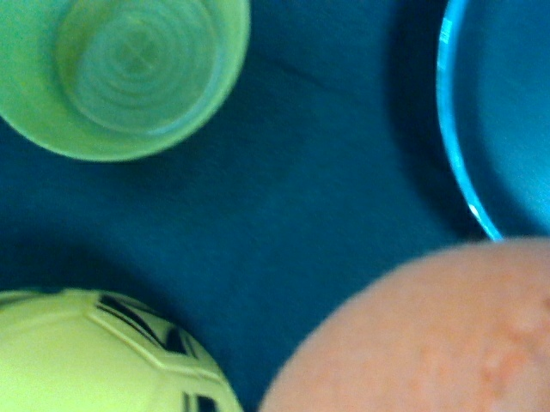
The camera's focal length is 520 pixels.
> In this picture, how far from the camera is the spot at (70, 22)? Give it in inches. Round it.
11 in.
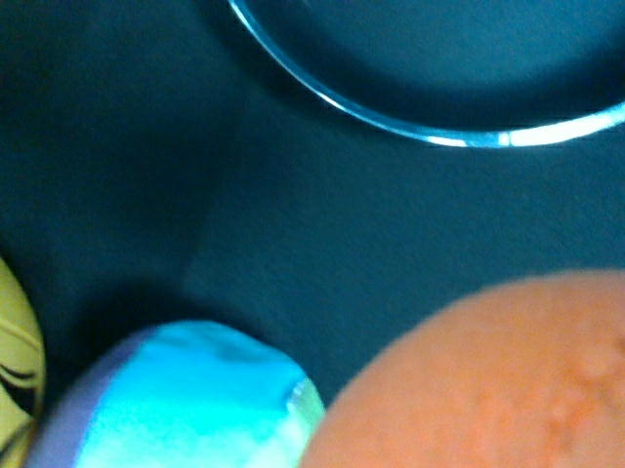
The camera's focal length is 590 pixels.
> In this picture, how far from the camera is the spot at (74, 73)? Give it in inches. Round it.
11 in.
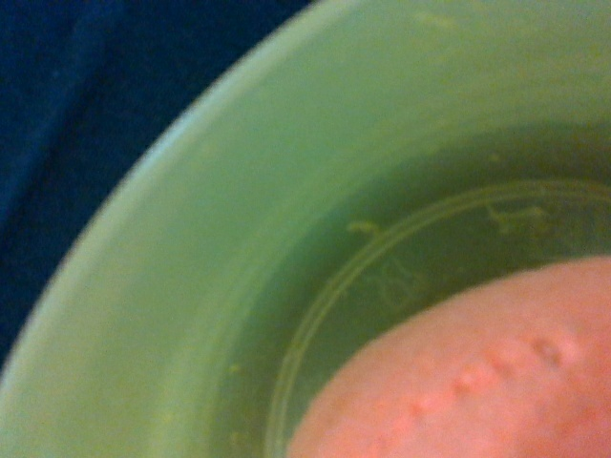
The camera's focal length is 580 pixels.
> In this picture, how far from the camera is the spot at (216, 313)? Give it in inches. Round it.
3 in.
